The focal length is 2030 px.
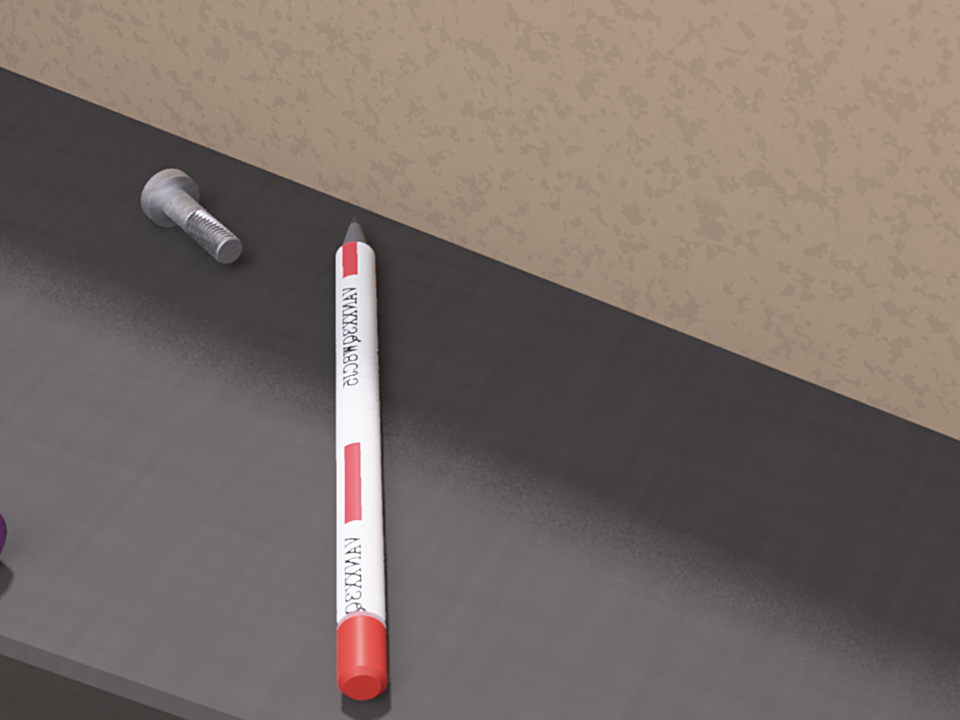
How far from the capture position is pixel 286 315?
38.6 centimetres

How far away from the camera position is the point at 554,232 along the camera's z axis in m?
0.386

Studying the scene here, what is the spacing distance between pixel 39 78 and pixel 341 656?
19.5 cm

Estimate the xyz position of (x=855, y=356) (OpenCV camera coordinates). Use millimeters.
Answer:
(67, -1, 359)

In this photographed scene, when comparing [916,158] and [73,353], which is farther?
[73,353]

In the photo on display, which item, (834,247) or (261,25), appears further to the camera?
(261,25)

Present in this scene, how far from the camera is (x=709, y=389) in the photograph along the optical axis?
0.367m

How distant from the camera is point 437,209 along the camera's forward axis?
401mm

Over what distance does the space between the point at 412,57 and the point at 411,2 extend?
1.2cm

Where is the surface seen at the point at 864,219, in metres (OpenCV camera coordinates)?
(0.065, -0.024, 0.342)

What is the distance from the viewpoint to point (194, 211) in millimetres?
398

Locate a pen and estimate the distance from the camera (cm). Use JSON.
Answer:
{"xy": [359, 475], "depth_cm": 33.9}

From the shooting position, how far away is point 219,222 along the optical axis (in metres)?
0.397

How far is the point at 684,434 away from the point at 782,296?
0.030 m

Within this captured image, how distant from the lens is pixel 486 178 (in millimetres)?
388

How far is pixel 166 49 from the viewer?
42.2 cm

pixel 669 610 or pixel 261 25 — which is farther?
pixel 261 25

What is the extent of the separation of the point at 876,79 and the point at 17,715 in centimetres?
17.3
